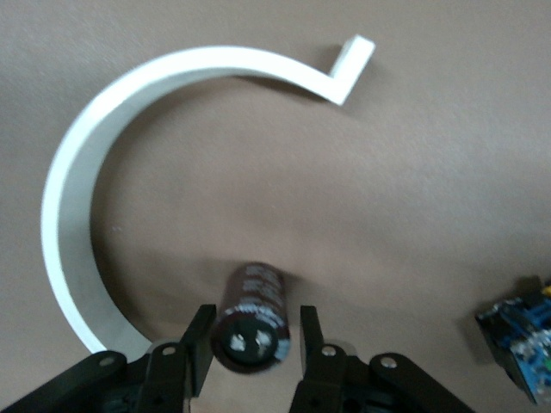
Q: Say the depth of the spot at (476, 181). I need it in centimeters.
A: About 15.6cm.
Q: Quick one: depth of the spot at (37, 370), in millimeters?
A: About 176mm.
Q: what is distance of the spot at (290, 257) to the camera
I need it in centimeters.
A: About 16.3cm.
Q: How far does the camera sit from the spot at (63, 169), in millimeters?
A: About 127mm.
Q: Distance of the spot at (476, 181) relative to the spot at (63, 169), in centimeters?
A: About 17.9cm.
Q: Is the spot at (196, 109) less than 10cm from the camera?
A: Nope.
